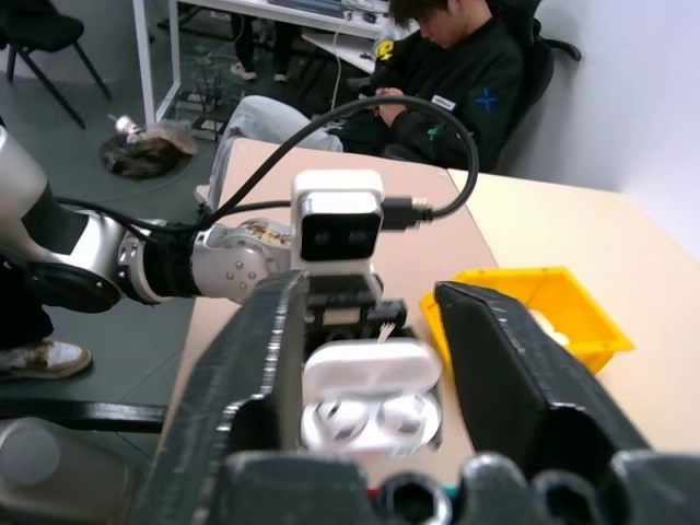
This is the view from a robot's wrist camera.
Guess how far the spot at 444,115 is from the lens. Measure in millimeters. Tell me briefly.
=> From the viewpoint of this photo, the spot at 444,115 is 274 millimeters away.
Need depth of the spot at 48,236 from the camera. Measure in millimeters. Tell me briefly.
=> The estimated depth of the spot at 48,236 from the camera is 293 millimeters.
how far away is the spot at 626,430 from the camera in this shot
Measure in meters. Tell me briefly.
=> In camera coordinates, the spot at 626,430 has a depth of 0.056 meters.
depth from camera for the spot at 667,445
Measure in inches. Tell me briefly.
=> The spot at 667,445 is at a depth of 16.3 inches.
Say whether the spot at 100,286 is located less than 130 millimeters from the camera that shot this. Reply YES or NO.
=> NO
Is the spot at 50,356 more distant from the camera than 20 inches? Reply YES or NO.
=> YES
